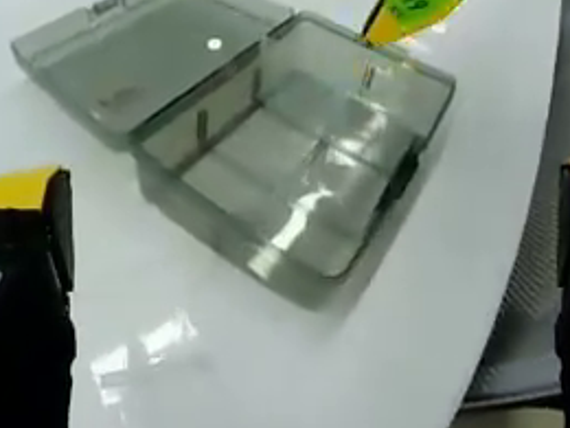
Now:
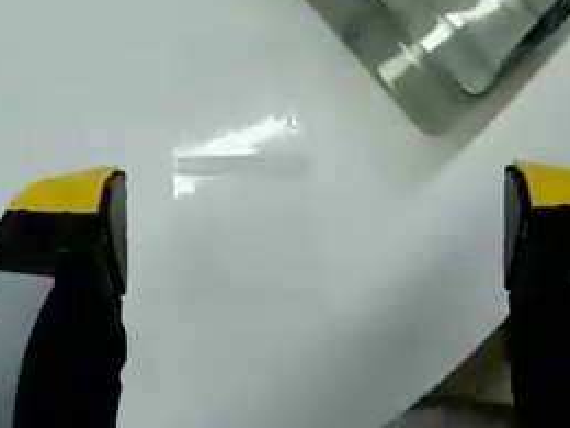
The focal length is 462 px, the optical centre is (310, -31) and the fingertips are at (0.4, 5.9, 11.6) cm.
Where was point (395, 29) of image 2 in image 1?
[247, 235]
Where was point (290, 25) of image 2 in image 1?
[161, 240]
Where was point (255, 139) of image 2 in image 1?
[158, 346]
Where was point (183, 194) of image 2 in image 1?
[112, 404]
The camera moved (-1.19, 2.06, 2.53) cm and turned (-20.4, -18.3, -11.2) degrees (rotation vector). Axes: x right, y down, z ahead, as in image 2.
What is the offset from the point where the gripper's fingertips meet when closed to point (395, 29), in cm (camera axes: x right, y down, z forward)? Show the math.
In image 1: (247, 235)
Lens distortion: too large to triangulate
Depth ~ 16.2 cm
Right of the camera = (x - centre x) * depth / focal length = (395 - 310) * 16.2 / 462 = 3.0 cm
Down from the camera = (y - centre y) * depth / focal length = (29 - (-31)) * 16.2 / 462 = 2.1 cm
From the fingertips = (right, down, depth) - fingertips = (3.0, 2.1, 16.2) - (0.4, 5.9, 11.6) = (2.6, -3.8, 4.6) cm
Would closing now pinch that exact spot? no
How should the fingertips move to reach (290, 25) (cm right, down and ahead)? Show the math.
In image 1: (161, 240)
Lens distortion: too large to triangulate
Depth ~ 20.8 cm
Right of the camera = (x - centre x) * depth / focal length = (290 - 310) * 20.8 / 462 = -0.9 cm
Down from the camera = (y - centre y) * depth / focal length = (25 - (-31)) * 20.8 / 462 = 2.5 cm
From the fingertips = (right, down, depth) - fingertips = (-0.9, 2.5, 20.8) - (0.4, 5.9, 11.6) = (-1.3, -3.4, 9.2) cm
Would closing now pinch that exact spot? no
